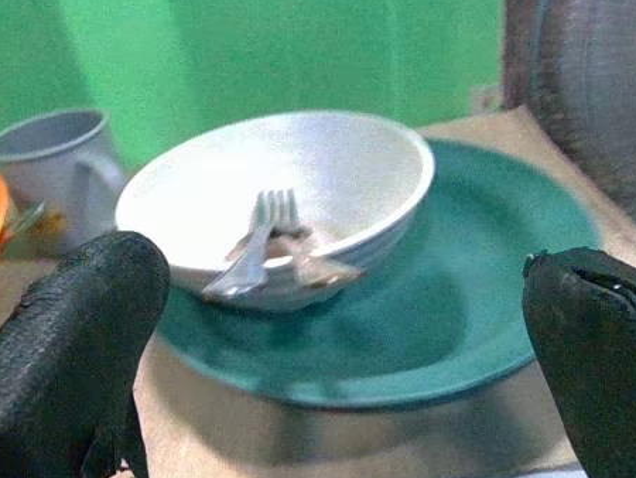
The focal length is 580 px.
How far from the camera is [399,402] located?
0.658 ft

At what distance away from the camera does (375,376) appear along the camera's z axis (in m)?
0.23

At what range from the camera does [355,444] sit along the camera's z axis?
0.21 m

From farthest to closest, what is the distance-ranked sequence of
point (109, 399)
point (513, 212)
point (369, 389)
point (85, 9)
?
1. point (85, 9)
2. point (513, 212)
3. point (369, 389)
4. point (109, 399)

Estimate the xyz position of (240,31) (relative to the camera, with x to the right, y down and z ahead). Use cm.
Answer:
(-5.6, -15.0, 41.0)

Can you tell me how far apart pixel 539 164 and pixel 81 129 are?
0.30 metres

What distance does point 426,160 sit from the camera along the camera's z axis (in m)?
0.25

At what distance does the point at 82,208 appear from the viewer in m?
0.34

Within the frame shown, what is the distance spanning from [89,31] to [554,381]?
0.41 metres

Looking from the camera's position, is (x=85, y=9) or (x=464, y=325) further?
(x=85, y=9)

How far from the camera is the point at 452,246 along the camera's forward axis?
0.957ft

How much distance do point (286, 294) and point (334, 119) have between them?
0.399 feet

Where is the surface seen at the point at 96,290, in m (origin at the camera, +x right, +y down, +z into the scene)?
(-0.029, 0.007, 0.075)

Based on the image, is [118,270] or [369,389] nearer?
[118,270]

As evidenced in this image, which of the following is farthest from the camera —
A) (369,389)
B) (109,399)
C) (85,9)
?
(85,9)

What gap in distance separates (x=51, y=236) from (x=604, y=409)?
33.0 centimetres

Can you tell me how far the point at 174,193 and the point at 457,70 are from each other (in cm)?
24.9

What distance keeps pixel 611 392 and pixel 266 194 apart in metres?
0.26

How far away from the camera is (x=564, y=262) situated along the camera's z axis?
9.0cm

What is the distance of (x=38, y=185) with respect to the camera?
319 millimetres

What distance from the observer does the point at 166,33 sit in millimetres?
405

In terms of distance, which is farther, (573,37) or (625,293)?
(573,37)

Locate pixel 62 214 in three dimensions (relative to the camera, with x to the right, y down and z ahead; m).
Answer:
(-0.150, -0.015, 0.332)
